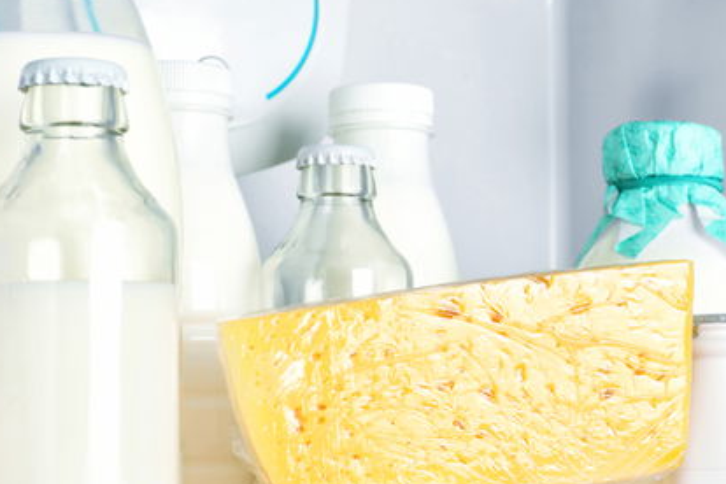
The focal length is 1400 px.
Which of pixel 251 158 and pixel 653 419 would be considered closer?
pixel 653 419

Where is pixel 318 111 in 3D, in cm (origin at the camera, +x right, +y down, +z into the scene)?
(-3, -9, 103)

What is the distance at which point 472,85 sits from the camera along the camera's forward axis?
120cm

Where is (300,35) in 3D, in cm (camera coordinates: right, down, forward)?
(-4, -15, 103)

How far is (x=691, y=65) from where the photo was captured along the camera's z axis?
3.70 feet

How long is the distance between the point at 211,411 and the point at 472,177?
0.47 metres

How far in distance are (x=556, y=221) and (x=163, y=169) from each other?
59cm

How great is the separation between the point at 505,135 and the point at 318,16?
0.82 ft

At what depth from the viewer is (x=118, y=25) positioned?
0.70 metres

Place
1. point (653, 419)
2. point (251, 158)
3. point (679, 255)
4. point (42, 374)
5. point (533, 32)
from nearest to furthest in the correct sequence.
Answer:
point (42, 374) < point (653, 419) < point (679, 255) < point (251, 158) < point (533, 32)

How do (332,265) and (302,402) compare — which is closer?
(302,402)

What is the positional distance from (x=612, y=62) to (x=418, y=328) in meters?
0.61

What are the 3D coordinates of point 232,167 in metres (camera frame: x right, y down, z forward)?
(-0.09, -0.05, 0.96)

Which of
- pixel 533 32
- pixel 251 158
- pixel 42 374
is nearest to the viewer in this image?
pixel 42 374

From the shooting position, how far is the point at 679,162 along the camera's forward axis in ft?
2.57

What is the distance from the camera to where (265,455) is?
2.13 feet

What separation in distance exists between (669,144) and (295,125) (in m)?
0.32

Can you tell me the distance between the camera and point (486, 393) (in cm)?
65

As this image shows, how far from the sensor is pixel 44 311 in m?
0.55

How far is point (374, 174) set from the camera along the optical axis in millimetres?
805

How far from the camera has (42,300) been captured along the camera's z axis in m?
0.56

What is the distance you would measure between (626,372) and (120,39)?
29cm

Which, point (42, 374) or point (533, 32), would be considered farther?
point (533, 32)
